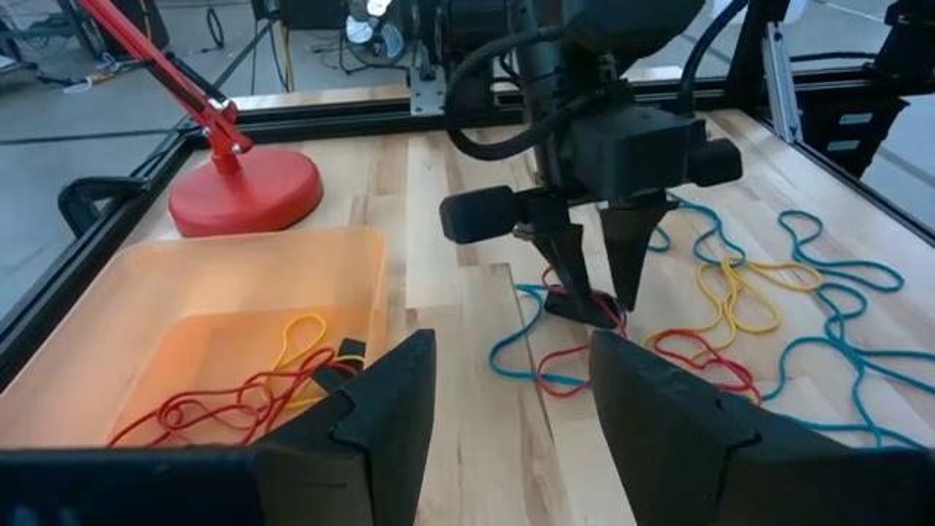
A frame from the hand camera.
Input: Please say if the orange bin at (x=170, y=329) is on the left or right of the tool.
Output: Left.
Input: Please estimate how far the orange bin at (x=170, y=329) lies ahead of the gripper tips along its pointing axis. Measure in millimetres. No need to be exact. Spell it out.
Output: Two hundred twenty millimetres.
